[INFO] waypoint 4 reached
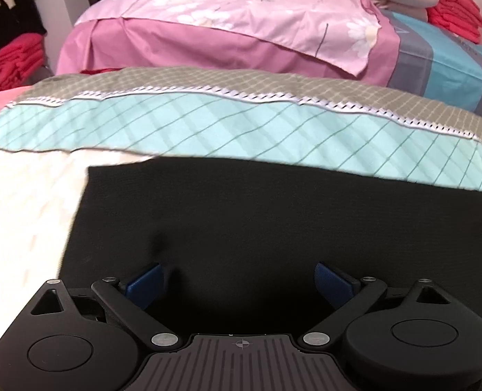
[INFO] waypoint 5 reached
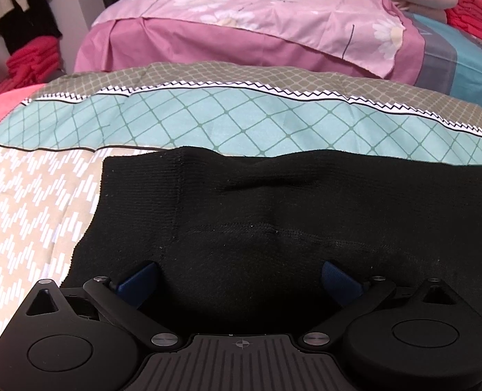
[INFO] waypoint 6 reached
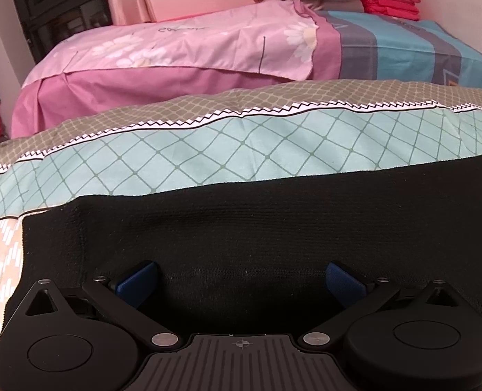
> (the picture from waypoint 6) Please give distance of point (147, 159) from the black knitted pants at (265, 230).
12.1 cm
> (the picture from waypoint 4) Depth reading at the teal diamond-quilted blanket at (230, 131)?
23.2 cm
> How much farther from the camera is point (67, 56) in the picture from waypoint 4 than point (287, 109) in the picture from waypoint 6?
40.5 cm
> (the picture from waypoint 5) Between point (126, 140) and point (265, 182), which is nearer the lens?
point (265, 182)
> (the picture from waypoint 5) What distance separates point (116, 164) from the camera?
17.9 cm
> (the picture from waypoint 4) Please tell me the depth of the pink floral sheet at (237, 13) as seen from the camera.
57.5 cm
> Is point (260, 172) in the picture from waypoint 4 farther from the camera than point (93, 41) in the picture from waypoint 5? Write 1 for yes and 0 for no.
0
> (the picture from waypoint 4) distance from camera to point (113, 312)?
7.1 cm
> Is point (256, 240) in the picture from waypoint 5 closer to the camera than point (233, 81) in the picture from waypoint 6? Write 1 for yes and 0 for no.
1
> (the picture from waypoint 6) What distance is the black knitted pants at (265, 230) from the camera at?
15.2 cm
